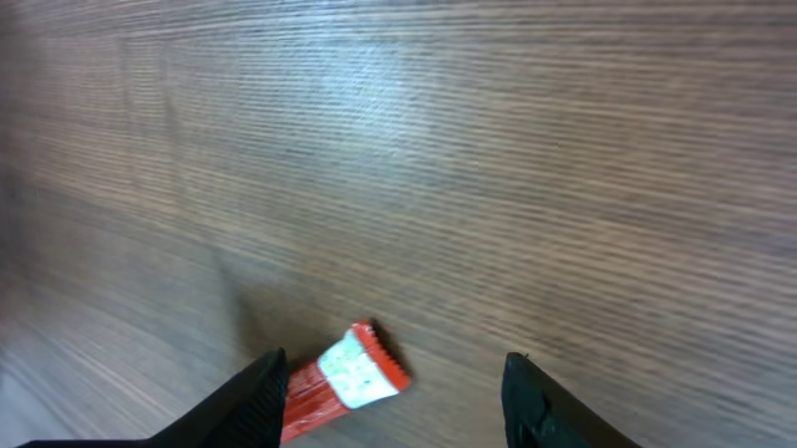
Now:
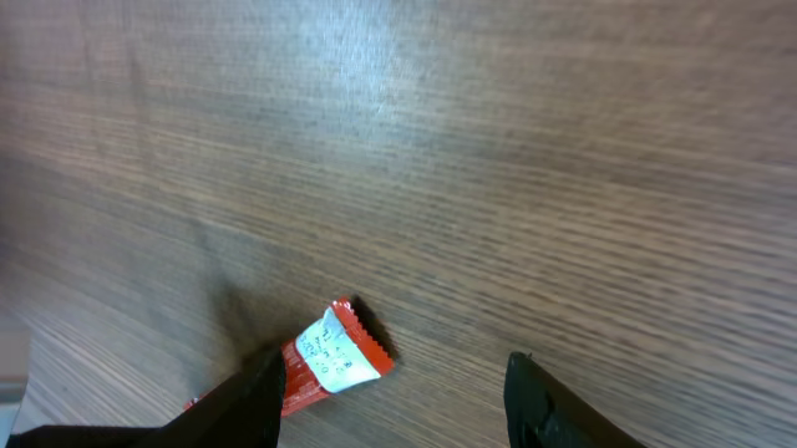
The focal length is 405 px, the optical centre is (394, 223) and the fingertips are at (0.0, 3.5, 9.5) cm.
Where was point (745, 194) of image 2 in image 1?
[715, 231]
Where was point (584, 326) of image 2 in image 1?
[581, 346]
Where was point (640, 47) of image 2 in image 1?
[621, 105]
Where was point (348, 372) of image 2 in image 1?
[367, 389]
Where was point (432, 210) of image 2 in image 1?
[444, 242]
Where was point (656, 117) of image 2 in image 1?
[638, 164]
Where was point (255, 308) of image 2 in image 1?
[277, 329]
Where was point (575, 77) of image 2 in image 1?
[567, 128]
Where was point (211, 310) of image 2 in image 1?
[235, 332]
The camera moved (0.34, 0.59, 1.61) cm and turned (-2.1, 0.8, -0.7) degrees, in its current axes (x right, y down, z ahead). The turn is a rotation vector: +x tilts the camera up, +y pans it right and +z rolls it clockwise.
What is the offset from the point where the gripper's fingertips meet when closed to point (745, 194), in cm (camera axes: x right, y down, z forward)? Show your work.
Same point in image 1: (715, 231)
Lens distortion: small
With the camera's turn undone = (715, 231) rotated by (2.1, -0.8, 0.7) degrees = (706, 220)
Shift in x = 706 − 745 = -39 px
Pixels from centre = 706 − 394 = 312 px
Depth = (focal length × move right − pixels from centre × move ahead) ÷ shift = (405 × 0.34 − 312 × 1.61) ÷ (-39) = (137.7 − 502.32) ÷ (-39) = -364.62 ÷ (-39) = 9.3 cm
Right of the camera = (x − centre x) × depth ÷ focal length = (745 − 394) × 9.3 ÷ 405 = 8.1 cm
Down from the camera = (y − centre y) × depth ÷ focal length = (194 − 223) × 9.3 ÷ 405 = -0.7 cm
From the fingertips = (right, down, depth) − fingertips = (8.1, -0.7, 9.3) − (0.0, 3.5, 9.5) = (8.1, -4.2, -0.2) cm
Between the fingers? no
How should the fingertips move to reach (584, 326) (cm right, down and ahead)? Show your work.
Same point in image 1: (581, 346)
Lens distortion: small
With the camera's turn undone = (581, 346) rotated by (2.1, -0.8, 0.7) degrees = (571, 331)
Shift in x = 571 − 584 = -13 px
Pixels from centre = 571 − 394 = 177 px
Depth = (focal length × move right − pixels from centre × move ahead) ÷ shift = (405 × 0.34 − 177 × 1.61) ÷ (-13) = (137.7 − 284.97) ÷ (-13) = -147.27 ÷ (-13) = 11.3 cm
Right of the camera = (x − centre x) × depth ÷ focal length = (584 − 394) × 11.3 ÷ 405 = 5.3 cm
Down from the camera = (y − centre y) × depth ÷ focal length = (326 − 223) × 11.3 ÷ 405 = 2.9 cm
From the fingertips = (right, down, depth) − fingertips = (5.3, 2.9, 11.3) − (0.0, 3.5, 9.5) = (5.3, -0.6, 1.8) cm
Between the fingers? no
